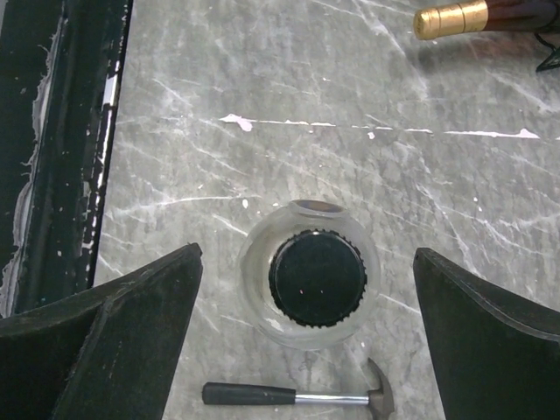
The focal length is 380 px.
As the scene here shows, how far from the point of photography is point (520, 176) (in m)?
0.361

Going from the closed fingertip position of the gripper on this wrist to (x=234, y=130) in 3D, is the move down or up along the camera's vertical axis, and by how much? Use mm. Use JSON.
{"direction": "up", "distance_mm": 97}

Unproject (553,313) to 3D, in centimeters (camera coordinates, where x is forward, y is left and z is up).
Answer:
(7.7, -6.0, -2.3)

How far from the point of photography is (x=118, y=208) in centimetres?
37.8

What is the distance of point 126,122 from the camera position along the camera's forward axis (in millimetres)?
392

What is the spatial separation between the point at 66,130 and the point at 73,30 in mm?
108

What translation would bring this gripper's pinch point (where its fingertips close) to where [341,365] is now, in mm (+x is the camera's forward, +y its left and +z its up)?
(194, -46, -124)

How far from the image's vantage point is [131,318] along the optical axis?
0.100 metres

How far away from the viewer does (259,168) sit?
0.377 meters

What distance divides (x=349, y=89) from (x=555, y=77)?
224mm

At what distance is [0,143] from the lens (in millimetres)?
389

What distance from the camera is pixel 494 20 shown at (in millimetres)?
339

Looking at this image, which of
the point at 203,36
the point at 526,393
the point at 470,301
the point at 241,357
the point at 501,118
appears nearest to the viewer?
the point at 526,393

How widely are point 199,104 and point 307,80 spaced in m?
0.112

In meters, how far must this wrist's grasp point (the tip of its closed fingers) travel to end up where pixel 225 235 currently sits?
0.227

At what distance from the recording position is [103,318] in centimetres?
8.8

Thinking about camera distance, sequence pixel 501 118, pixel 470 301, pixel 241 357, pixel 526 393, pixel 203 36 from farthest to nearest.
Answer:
pixel 203 36 > pixel 501 118 > pixel 241 357 > pixel 470 301 > pixel 526 393

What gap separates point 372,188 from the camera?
367 mm

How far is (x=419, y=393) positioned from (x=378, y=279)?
10.9cm

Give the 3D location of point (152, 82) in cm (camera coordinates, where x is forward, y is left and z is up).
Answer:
(39.7, 12.8, 12.9)

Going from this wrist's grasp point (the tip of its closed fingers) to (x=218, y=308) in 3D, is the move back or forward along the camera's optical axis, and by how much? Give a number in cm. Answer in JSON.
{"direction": "forward", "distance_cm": 20.8}

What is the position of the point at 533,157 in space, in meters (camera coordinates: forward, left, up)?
(0.363, -0.260, 0.054)

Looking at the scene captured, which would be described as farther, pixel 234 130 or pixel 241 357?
pixel 234 130

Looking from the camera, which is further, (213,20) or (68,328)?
(213,20)

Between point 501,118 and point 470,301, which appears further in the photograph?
point 501,118

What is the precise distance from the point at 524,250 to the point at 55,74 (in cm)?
49.7

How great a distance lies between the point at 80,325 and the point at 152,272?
0.035 meters
